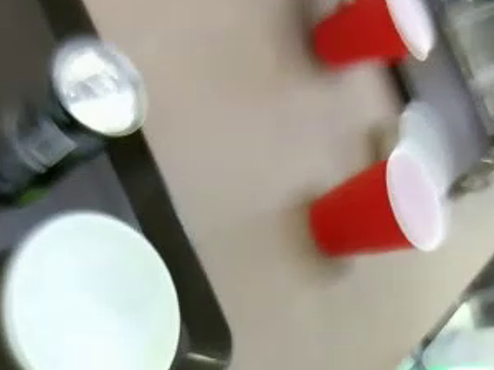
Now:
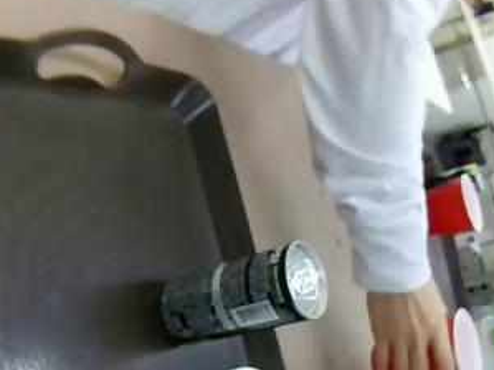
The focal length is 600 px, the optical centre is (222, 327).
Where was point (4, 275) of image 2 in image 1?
out of view
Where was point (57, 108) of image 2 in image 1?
out of view
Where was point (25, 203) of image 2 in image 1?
out of view
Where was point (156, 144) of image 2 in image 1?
out of view
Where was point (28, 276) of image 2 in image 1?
out of view
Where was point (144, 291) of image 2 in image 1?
out of view
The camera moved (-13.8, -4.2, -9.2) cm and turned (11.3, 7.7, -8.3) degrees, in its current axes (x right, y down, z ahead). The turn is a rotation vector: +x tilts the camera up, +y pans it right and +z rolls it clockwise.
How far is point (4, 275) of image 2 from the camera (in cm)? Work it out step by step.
In image 1: out of view, so can't triangulate
Estimated depth ≈ 33.3 cm
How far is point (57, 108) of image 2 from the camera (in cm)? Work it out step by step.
In image 1: out of view, so can't triangulate
Estimated depth ≈ 38.7 cm
